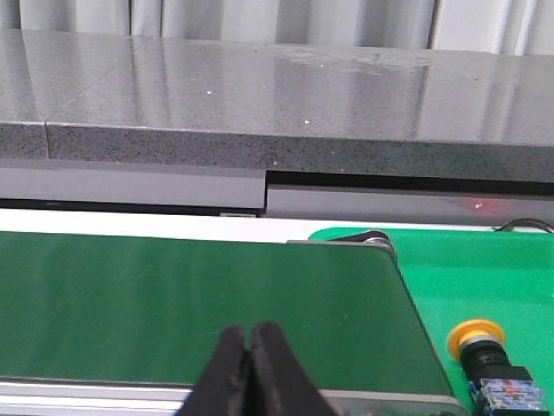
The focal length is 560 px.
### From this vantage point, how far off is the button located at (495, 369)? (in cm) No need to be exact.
35 centimeters

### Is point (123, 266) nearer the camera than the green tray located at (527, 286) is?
yes

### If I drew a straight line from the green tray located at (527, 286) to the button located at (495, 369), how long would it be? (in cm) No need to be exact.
18 centimeters

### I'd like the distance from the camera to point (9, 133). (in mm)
549 millimeters

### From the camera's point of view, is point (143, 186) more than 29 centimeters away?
yes

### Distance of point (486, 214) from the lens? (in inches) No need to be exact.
25 inches

